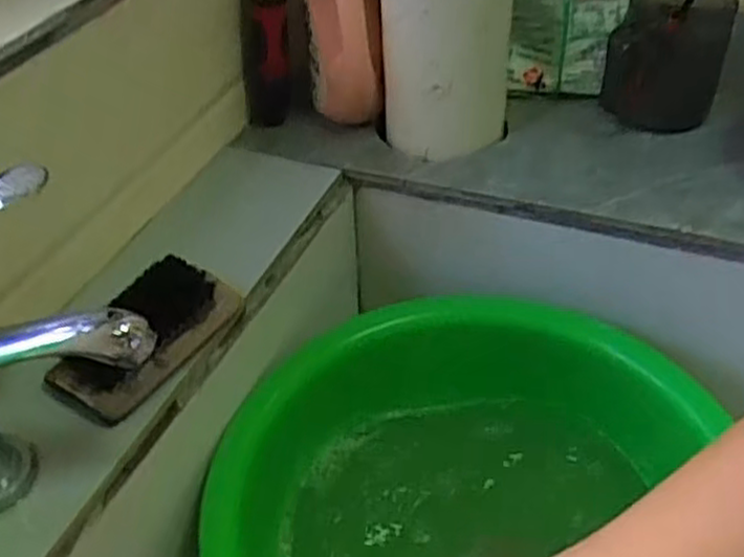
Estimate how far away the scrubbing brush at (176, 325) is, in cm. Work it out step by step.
Edge pixels: (67, 406), (212, 275)
Real size parallel to the image plane ≈ 13.0 cm
Size in the image = √((212 - 67)² + (406 - 275)²) = 195 px
Focal length ≈ 790 px
Depth = focal length × real size / size in the image = 790 × 13.0 / 195 = 52.7 cm
